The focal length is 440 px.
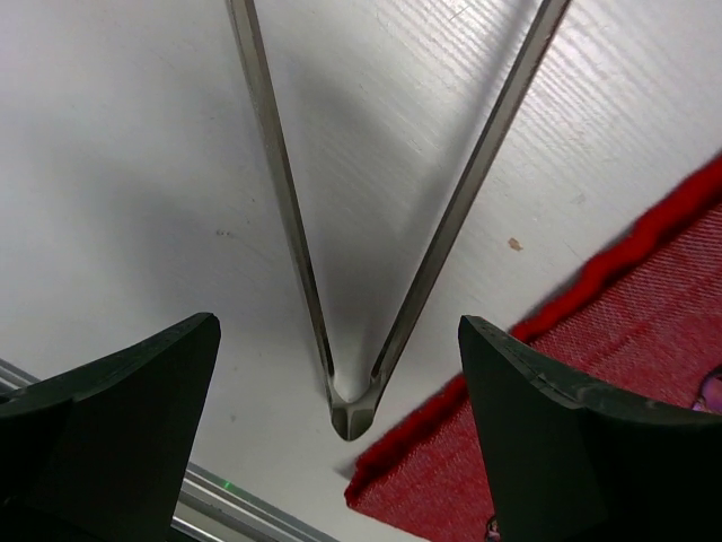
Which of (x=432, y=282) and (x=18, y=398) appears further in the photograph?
(x=432, y=282)

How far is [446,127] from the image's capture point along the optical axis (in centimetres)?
15.9

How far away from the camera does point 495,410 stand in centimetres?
11.3

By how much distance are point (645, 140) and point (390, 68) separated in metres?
0.095

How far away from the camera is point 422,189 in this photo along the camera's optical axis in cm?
17.0

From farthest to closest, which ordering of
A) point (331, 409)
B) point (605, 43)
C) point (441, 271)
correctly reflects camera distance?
point (331, 409) > point (441, 271) > point (605, 43)

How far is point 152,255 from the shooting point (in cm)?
19.0

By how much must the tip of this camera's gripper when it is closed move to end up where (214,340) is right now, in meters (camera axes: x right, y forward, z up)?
(-0.042, 0.004, -0.006)

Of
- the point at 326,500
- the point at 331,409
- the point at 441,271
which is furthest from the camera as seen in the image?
the point at 326,500

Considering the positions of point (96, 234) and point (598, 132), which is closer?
point (598, 132)

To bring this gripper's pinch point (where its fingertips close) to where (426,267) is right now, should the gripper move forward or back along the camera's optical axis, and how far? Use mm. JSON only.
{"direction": "forward", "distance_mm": 36}

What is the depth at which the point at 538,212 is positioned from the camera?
172 millimetres

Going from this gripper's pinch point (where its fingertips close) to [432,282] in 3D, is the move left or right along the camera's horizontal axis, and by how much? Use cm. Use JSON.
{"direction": "right", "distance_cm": 3.9}

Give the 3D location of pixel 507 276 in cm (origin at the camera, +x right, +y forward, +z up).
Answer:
(6.5, 18.5, 0.0)

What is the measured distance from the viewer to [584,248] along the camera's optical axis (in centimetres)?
17.8

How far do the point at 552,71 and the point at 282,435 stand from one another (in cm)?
20.6

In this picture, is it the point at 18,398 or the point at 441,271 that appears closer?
the point at 18,398

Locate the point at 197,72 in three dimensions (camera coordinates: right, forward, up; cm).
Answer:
(-5.5, 15.6, 7.2)

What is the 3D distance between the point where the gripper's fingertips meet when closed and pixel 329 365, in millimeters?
68

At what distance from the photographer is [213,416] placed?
232 mm

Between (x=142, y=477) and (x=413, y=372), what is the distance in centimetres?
13.4

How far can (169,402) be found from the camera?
114 mm

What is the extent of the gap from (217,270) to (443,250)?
97 millimetres

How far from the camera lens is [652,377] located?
0.641 ft

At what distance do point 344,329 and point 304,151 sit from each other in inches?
3.17

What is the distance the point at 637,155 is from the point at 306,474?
0.730ft

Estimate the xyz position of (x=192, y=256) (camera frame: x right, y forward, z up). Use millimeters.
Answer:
(-69, 189, 8)
